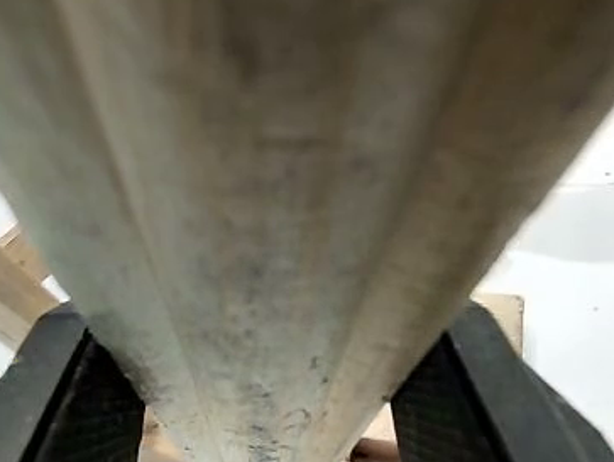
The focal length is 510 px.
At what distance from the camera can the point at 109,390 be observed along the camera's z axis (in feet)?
0.224

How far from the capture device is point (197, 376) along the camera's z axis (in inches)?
2.60

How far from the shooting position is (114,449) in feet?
0.230

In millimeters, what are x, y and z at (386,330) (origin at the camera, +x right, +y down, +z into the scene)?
(9, 12, 62)

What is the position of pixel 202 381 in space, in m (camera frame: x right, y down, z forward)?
(-0.014, 0.020, 0.067)

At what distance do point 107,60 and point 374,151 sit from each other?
0.021 m

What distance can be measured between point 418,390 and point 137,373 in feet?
0.133

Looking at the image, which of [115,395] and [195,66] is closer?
[195,66]

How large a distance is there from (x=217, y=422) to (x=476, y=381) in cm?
3.9

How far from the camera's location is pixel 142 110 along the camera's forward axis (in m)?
0.037

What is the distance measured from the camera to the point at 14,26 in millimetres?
33

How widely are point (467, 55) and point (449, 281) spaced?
0.027 meters

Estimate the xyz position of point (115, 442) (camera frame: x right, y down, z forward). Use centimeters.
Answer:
(-2.8, 3.1, 7.0)

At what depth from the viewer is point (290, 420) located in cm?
7.7

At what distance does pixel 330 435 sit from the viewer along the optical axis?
8.7 cm

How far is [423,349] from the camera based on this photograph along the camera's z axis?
68 millimetres

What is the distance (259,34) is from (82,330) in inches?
2.01

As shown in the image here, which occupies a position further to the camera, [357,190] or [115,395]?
[115,395]

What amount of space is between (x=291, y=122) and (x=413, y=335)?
0.120 feet

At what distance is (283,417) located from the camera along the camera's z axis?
76 millimetres

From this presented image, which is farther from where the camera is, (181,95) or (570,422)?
(570,422)
